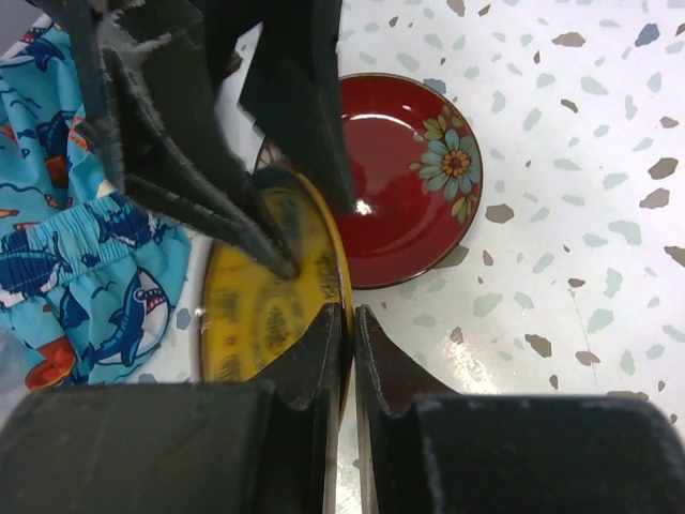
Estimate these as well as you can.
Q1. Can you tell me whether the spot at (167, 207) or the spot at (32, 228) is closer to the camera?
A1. The nearer one is the spot at (167, 207).

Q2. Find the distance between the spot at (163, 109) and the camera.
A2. About 120 millimeters from the camera.

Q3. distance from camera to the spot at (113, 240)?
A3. The depth is 270 millimeters.

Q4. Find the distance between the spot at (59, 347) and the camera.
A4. Its depth is about 255 millimeters.

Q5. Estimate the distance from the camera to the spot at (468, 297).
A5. Looks like 283 millimeters.

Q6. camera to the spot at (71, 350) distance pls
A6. The depth is 262 millimeters.

